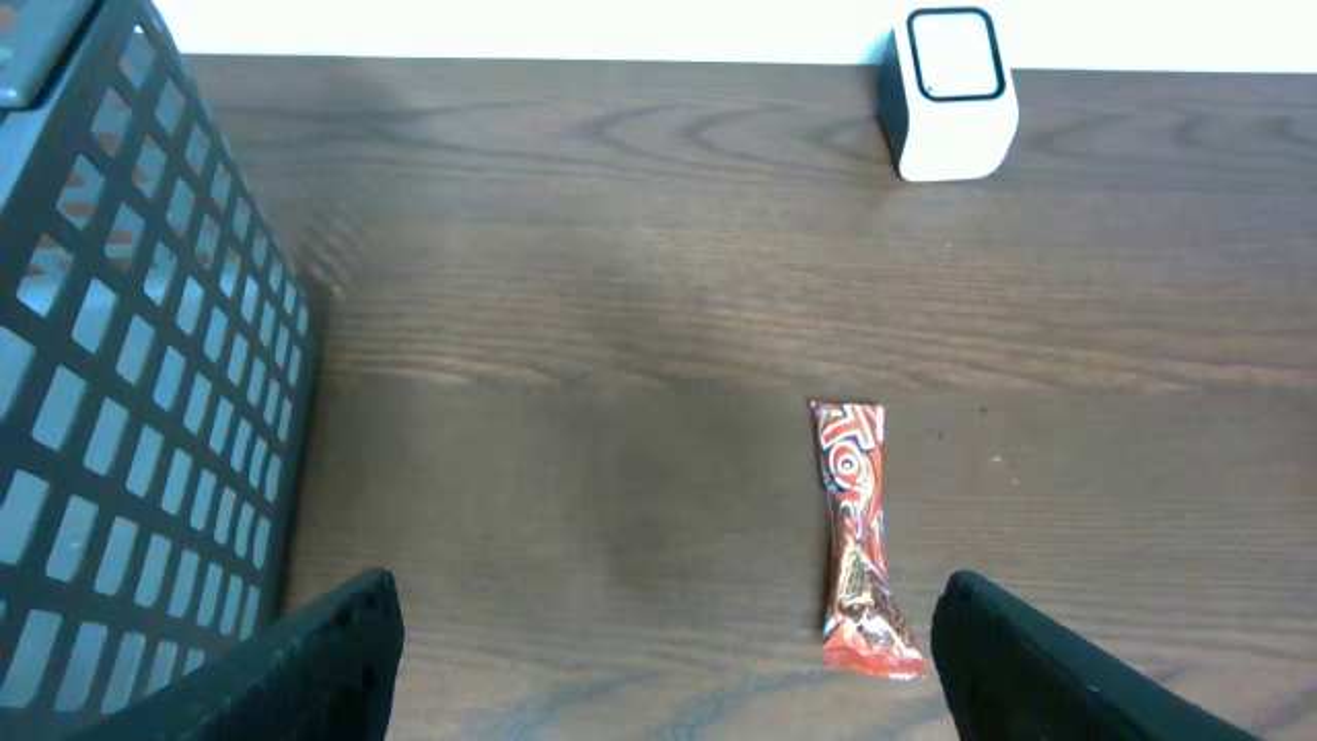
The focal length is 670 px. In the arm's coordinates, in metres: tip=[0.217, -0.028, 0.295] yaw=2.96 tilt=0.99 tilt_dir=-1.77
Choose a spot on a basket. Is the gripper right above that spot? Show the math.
Basket: pixel (124, 353)
Spot straight below the gripper: (642, 721)
Offset right in the image ~ -0.199 m
Offset up in the image ~ 0.112 m
Image right, in the arm's axes = (cos(yaw), sin(yaw)) = (cos(2.96), sin(2.96)) = (-0.984, 0.181)
Image up, in the arm's axes = (-sin(yaw), cos(yaw)) = (-0.181, -0.984)
Move = offset right * image right + offset up * image up = -0.199 * (-0.984, 0.181) + 0.112 * (-0.181, -0.984) = (0.176, -0.146) m
New position = tip + move = (0.217, -0.028) + (0.176, -0.146) = (0.393, -0.174) m
Length of the move = sqrt(0.176**2 + (-0.146)**2) = 0.229 m
Lined up (within 0.02 m)? 0.229 >= 0.02, so no
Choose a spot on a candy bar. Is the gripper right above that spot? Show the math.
Candy bar: pixel (855, 540)
Spot straight below the gripper: (642, 721)
Offset right in the image ~ 0.119 m
Offset up in the image ~ 0.093 m
Image right, in the arm's axes = (cos(yaw), sin(yaw)) = (cos(2.96), sin(2.96)) = (-0.984, 0.181)
Image up, in the arm's axes = (-sin(yaw), cos(yaw)) = (-0.181, -0.984)
Move = offset right * image right + offset up * image up = 0.119 * (-0.984, 0.181) + 0.093 * (-0.181, -0.984) = (-0.134, -0.070) m
New position = tip + move = (0.217, -0.028) + (-0.134, -0.070) = (0.083, -0.098) m
Length of the move = sqrt((-0.134)**2 + (-0.070)**2) = 0.151 m
Lined up (within 0.02 m)? 0.151 >= 0.02, so no
